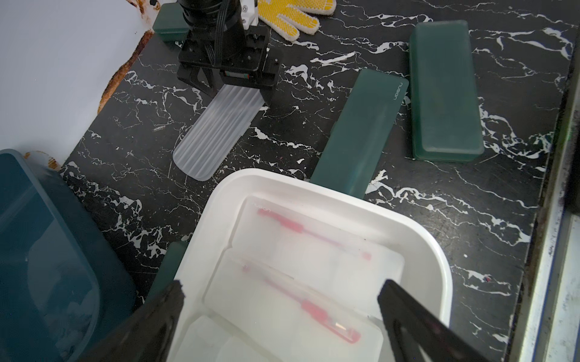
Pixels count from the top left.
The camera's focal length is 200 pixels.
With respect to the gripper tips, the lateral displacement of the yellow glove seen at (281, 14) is 4 mm to the left.
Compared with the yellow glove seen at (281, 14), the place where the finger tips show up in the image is lower.
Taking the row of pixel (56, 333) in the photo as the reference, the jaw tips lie above it.
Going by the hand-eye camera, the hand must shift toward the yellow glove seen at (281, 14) up.
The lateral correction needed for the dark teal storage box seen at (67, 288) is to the left.
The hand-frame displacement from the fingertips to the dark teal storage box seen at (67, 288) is 338 mm to the left, 203 mm down and 146 mm forward.
